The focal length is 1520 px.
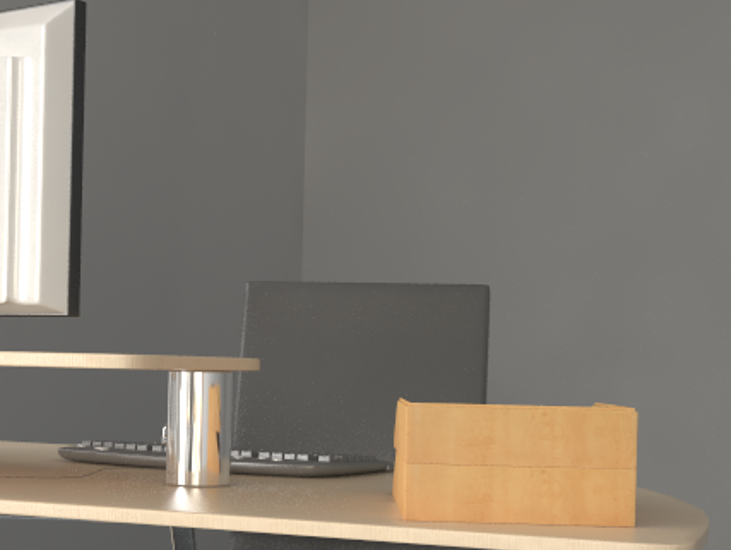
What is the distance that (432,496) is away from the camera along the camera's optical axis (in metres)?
1.49

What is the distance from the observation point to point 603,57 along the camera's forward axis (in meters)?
6.06

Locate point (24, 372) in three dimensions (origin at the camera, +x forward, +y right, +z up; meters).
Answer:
(4.41, -1.00, -0.29)

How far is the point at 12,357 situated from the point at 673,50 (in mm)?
4742

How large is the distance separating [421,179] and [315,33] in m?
0.79

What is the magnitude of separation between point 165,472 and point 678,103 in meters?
4.28

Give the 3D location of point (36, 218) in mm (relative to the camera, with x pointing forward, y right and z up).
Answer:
(1768, -386, 66)

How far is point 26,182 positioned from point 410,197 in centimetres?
456

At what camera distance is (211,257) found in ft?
18.4

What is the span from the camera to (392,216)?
6315 millimetres

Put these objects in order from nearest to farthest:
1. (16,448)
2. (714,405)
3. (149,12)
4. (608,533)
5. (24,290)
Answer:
(608,533) → (24,290) → (16,448) → (149,12) → (714,405)

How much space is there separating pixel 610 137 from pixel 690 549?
4779mm

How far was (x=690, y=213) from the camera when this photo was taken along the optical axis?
5907 millimetres

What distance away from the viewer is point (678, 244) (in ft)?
19.4

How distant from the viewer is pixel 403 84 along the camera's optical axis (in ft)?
20.8

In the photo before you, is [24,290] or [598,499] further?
[24,290]

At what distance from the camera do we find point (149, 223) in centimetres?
515

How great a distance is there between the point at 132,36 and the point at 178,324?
102 centimetres

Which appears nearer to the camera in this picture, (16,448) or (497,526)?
(497,526)

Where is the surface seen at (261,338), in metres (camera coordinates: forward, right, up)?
(2.97, -0.21, -0.12)

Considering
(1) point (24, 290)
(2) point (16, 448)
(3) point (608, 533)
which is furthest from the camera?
(2) point (16, 448)

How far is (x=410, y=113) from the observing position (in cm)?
632

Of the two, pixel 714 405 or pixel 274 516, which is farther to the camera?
pixel 714 405
